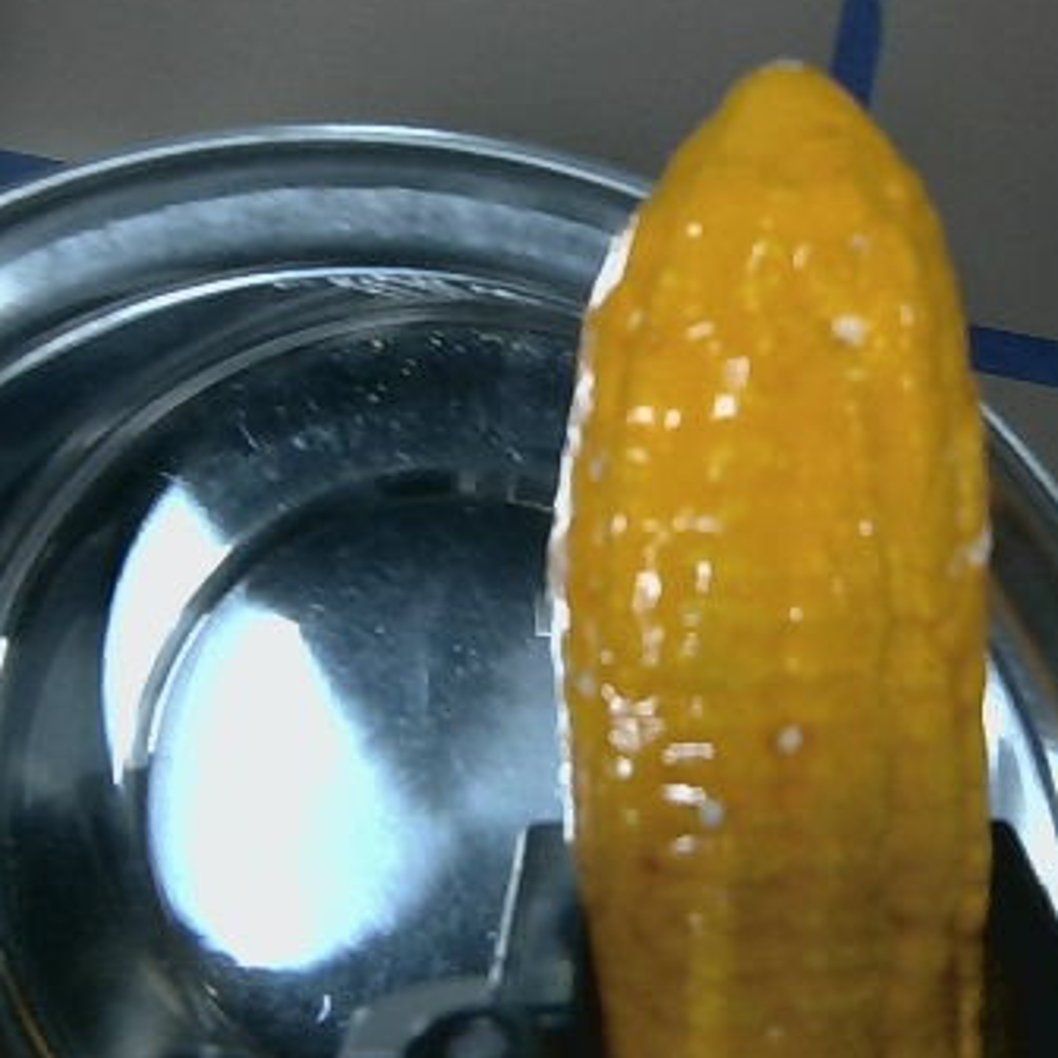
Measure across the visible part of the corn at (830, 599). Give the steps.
Actual size: about 4.1 cm
Edges: (555, 599), (984, 599)
Size in the image = 984 - 555 = 429 px
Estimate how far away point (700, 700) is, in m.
0.128
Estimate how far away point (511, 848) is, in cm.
29.3
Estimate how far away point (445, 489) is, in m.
0.291
